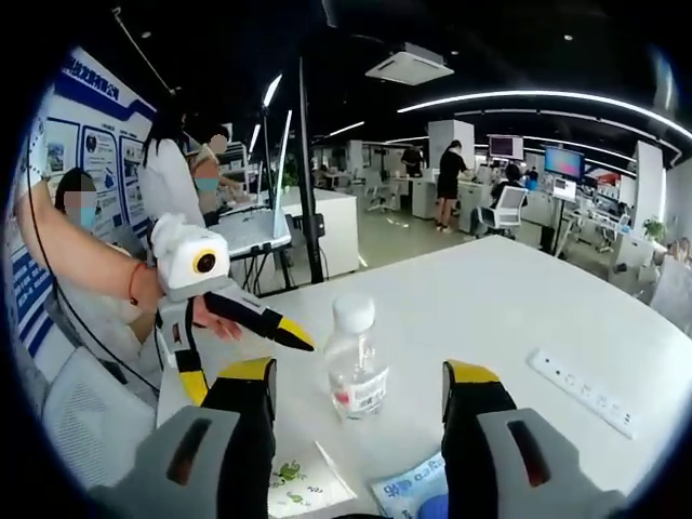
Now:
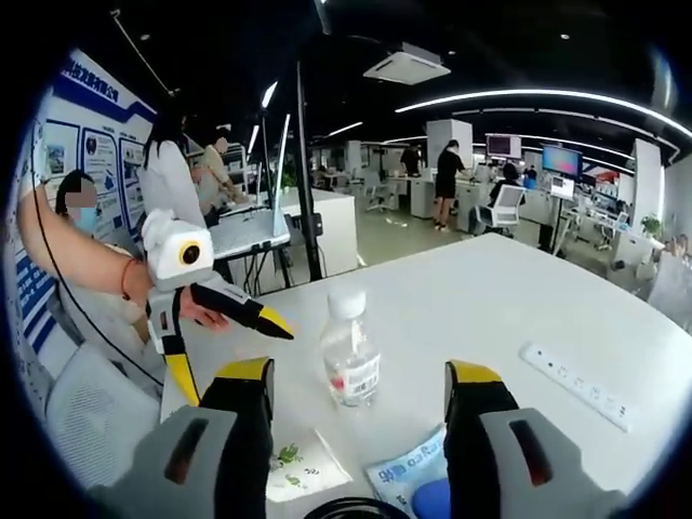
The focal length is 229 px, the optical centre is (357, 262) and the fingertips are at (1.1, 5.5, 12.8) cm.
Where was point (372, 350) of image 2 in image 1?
[379, 364]
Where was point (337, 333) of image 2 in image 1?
[343, 344]
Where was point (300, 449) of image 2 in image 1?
[302, 466]
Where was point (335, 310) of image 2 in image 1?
[343, 323]
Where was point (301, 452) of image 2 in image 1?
[303, 469]
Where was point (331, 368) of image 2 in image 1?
[335, 382]
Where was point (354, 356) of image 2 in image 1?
[360, 370]
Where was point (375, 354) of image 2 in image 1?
[383, 368]
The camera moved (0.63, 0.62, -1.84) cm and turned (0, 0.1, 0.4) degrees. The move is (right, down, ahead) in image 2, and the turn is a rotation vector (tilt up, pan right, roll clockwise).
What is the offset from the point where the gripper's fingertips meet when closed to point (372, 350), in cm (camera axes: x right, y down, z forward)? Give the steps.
Match in image 1: (379, 364)
Lens distortion: too large to triangulate
Estimated depth ≈ 20.2 cm
Right of the camera ≈ 1.4 cm
Down from the camera ≈ 8.2 cm
Offset = (right, down, depth) − fingertips = (1.4, 8.2, 20.2) − (1.1, 5.5, 12.8) = (0.3, 2.7, 7.4) cm
Would closing now pinch that exact spot? no
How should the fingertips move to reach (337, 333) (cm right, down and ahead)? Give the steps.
Match in image 1: (343, 344)
Lens distortion: too large to triangulate
Estimated depth ≈ 19.4 cm
Right of the camera ≈ -1.7 cm
Down from the camera ≈ 6.2 cm
Offset = (right, down, depth) − fingertips = (-1.7, 6.2, 19.4) − (1.1, 5.5, 12.8) = (-2.8, 0.7, 6.6) cm
Would closing now pinch that exact spot? no
